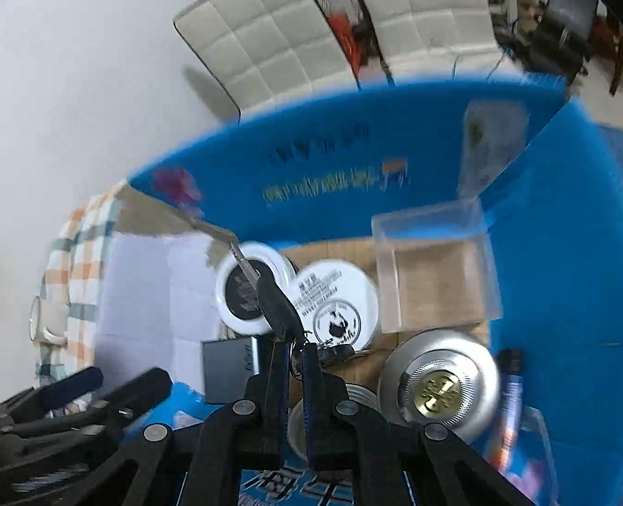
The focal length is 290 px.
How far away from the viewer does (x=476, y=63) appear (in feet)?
1.86

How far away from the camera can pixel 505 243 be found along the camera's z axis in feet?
0.54

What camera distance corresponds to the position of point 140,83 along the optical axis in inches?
25.41

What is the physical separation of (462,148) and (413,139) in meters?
0.03

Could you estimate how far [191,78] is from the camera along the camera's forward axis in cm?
82.9

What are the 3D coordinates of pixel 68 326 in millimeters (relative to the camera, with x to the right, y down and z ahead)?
(-445, 126, 372)

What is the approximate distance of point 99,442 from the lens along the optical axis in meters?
0.07

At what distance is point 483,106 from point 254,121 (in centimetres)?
12.5

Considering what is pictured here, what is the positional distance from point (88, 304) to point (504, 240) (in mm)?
544

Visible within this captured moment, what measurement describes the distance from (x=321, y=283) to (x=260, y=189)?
3.00 inches

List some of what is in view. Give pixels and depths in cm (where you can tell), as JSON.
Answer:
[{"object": "clear plastic box", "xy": [433, 278]}, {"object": "blue cardboard box", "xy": [575, 239]}, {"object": "silver round tin", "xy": [438, 387], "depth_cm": 12.1}, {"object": "black-headed key", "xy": [275, 305]}, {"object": "small dark tube", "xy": [510, 375]}]

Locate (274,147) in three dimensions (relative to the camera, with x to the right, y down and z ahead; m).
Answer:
(-0.022, -0.064, 0.164)

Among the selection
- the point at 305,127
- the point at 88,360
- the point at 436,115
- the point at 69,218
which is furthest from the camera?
the point at 69,218

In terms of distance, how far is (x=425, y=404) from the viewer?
0.397ft

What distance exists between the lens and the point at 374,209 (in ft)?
0.62

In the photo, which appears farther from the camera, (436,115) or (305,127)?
(305,127)

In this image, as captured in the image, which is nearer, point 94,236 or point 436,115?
point 436,115

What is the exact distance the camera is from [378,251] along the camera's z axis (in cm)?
20.8
